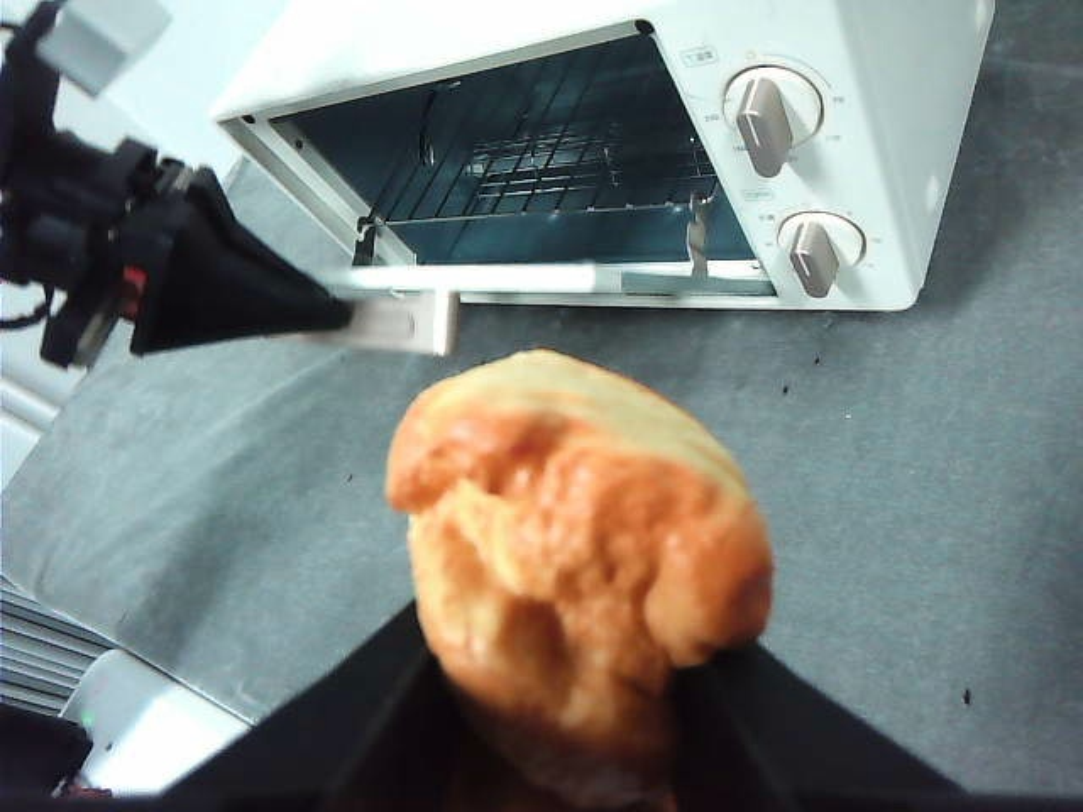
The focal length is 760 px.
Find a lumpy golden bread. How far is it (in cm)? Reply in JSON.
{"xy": [593, 554], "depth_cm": 8.1}
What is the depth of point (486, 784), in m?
0.091
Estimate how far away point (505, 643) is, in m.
0.081
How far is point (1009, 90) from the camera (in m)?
0.426
